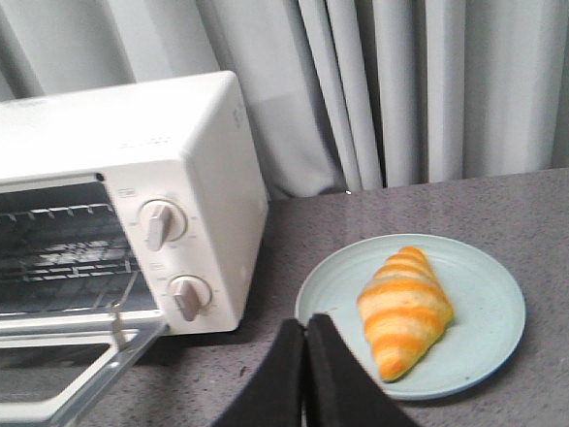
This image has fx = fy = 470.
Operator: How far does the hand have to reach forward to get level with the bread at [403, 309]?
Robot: 249 mm
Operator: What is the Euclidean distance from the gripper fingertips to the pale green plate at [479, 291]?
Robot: 372 mm
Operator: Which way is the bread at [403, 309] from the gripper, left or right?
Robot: right
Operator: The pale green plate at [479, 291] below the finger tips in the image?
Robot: no
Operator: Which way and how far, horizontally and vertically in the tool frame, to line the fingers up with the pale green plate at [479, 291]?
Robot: right by 166 mm and down by 148 mm
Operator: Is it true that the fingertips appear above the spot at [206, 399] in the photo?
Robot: yes
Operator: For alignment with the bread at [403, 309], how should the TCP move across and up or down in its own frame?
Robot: right by 83 mm and down by 137 mm
